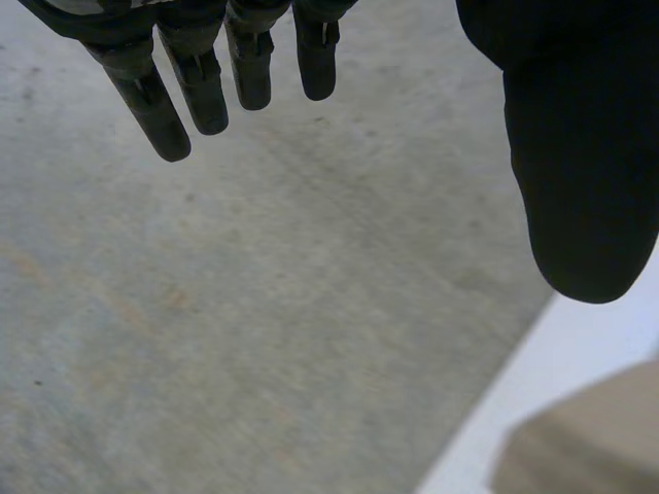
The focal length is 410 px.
1. At what distance from the camera does pixel (431, 145) appear? Round it.
60 cm.
2. Depth comparison between pixel (419, 20) and pixel (475, 390): which is farther?
My answer is pixel (419, 20).
3. What is the distance between the camera and pixel (422, 119)? Round it.
The camera is 61 cm from pixel (422, 119).
